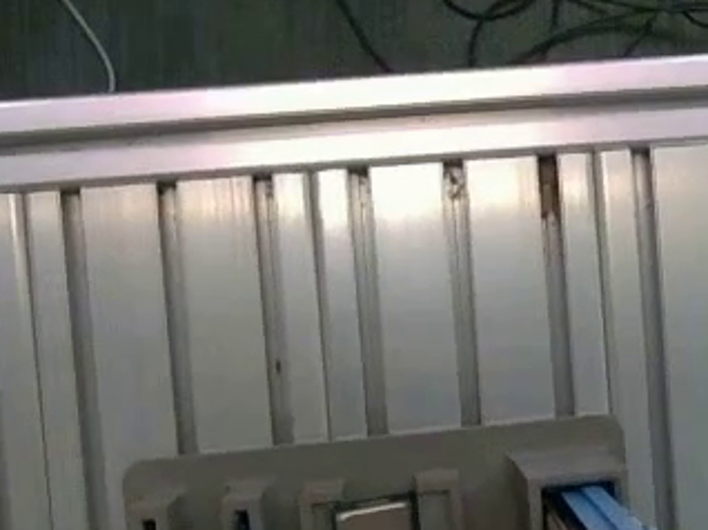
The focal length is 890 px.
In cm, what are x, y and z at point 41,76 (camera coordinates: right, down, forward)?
(-41.7, -25.2, 124.3)

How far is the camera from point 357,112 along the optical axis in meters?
0.376

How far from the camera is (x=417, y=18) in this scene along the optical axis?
4.002ft

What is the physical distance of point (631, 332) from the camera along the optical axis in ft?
1.197

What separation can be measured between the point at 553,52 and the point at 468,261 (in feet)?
2.987

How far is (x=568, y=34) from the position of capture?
1209 mm

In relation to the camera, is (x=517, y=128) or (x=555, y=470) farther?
(x=517, y=128)

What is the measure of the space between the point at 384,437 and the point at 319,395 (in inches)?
1.30

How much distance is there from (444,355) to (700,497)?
0.126 m

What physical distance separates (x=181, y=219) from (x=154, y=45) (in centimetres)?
92.1

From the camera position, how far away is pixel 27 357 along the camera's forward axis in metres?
0.380

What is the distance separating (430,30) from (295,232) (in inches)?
35.66

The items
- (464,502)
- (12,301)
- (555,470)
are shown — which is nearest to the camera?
(555,470)

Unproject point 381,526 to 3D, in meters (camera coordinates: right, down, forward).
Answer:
(0.012, 0.105, 0.352)

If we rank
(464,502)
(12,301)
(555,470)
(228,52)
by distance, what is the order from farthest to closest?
(228,52) → (12,301) → (464,502) → (555,470)

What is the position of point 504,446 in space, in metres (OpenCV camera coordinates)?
(0.062, 0.075, 0.359)

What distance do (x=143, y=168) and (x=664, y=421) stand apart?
24.5 centimetres

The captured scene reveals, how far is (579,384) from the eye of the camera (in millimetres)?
366

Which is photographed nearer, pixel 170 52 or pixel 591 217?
pixel 591 217

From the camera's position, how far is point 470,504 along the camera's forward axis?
357mm

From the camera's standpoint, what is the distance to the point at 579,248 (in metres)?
0.369

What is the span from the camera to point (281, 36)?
122.7cm
